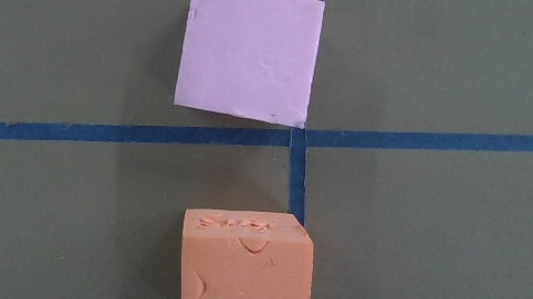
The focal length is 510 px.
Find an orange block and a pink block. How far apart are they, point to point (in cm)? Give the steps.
Orange block: pixel (248, 273), depth: about 22.5 cm
Pink block: pixel (250, 51), depth: about 23.8 cm
Offset across the image: about 9.8 cm
Depth offset = 23.8 - 22.5 = 1.3 cm
Straight-line distance = sqrt(offset across the image^2 + depth offset^2) = sqrt(9.8^2 + 1.3^2) = 9.9 cm
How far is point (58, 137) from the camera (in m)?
0.292
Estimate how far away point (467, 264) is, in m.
0.300
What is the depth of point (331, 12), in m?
0.299
